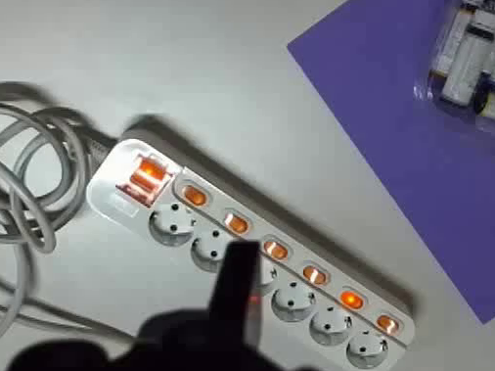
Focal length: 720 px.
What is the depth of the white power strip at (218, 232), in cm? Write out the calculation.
Real size ≈ 31.3 cm
Opposite edges: (107, 156), (399, 357)
Size in pixels = √((399 - 107)² + (357 - 156)²) = 354 px
Distance from the camera = focal length · real size / size in pixels = 720 · 31.3 / 354 = 63.7 cm
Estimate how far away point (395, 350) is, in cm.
65.7
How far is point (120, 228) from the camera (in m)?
0.634
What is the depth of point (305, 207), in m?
0.644
